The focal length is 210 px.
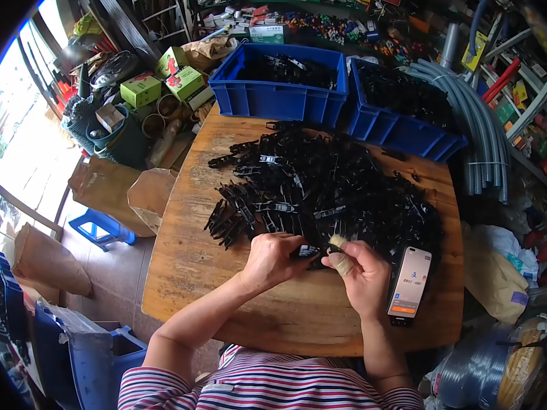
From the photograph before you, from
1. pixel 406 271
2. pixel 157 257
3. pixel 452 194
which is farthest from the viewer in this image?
pixel 452 194

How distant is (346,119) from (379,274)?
0.434 metres

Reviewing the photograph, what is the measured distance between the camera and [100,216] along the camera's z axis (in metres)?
0.994

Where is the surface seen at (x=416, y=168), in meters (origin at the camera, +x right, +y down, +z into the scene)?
(0.386, -0.104, 0.471)

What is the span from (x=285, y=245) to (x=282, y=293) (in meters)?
0.135

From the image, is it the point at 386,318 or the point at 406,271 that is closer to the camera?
the point at 386,318

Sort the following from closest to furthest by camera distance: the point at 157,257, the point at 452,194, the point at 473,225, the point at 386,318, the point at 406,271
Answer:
1. the point at 386,318
2. the point at 406,271
3. the point at 157,257
4. the point at 452,194
5. the point at 473,225

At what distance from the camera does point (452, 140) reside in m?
0.383

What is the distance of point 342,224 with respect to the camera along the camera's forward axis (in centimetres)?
39.6

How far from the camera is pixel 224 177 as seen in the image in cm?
46.4

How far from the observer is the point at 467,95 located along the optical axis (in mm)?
466

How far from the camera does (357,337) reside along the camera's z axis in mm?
316

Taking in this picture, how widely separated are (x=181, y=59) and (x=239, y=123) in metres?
1.089

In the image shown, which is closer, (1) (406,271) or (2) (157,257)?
(1) (406,271)

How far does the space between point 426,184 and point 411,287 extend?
0.287 meters

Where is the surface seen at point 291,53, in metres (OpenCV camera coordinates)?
(0.049, -0.482, 0.538)

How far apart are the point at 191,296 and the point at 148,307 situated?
0.110 metres

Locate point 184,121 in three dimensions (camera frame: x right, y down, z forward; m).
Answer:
(-0.626, -0.583, 1.289)

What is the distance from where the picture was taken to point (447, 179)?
0.461 m

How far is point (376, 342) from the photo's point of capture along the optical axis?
0.780 feet

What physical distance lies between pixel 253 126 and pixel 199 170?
183 mm

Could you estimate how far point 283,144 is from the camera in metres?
0.474

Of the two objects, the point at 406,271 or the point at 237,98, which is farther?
the point at 237,98
